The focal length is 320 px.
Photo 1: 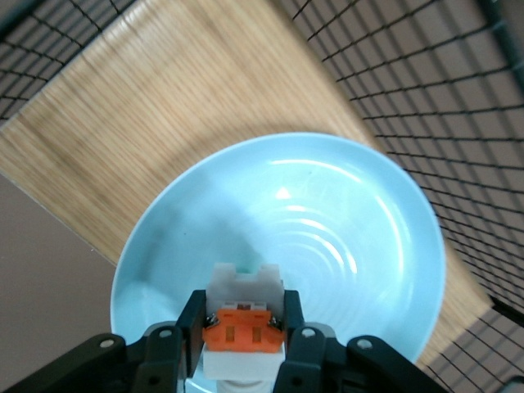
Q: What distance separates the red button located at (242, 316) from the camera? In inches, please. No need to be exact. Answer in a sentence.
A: From where the picture was taken, the red button located at (242, 316) is about 5 in away.
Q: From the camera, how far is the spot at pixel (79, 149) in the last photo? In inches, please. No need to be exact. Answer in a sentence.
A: In camera coordinates, the spot at pixel (79, 149) in the last photo has a depth of 6 in.
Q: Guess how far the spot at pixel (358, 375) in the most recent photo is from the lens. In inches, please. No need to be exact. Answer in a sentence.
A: The distance between the lens and the spot at pixel (358, 375) in the most recent photo is 4 in.
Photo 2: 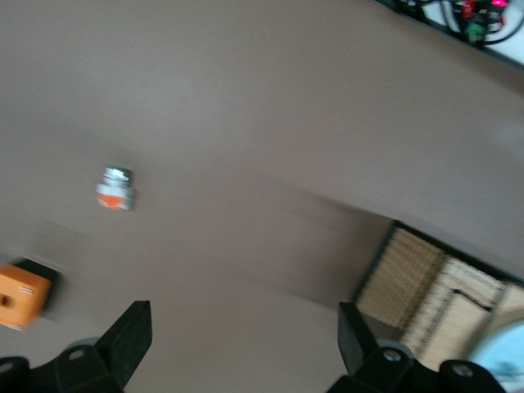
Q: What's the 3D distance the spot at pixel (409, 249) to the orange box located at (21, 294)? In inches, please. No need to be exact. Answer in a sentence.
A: The actual distance between the spot at pixel (409, 249) and the orange box located at (21, 294) is close to 23 in.
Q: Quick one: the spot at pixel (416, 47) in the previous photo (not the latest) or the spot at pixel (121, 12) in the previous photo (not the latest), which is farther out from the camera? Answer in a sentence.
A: For the spot at pixel (121, 12) in the previous photo (not the latest) versus the spot at pixel (416, 47) in the previous photo (not the latest), the deeper object is the spot at pixel (121, 12) in the previous photo (not the latest).
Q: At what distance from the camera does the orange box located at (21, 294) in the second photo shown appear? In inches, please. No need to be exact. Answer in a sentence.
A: The estimated depth of the orange box located at (21, 294) in the second photo shown from the camera is 19 in.
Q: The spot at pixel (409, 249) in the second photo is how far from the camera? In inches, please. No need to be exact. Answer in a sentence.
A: The spot at pixel (409, 249) in the second photo lies at roughly 17 in from the camera.
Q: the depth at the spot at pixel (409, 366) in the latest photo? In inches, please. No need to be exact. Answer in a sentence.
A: The estimated depth of the spot at pixel (409, 366) in the latest photo from the camera is 4 in.
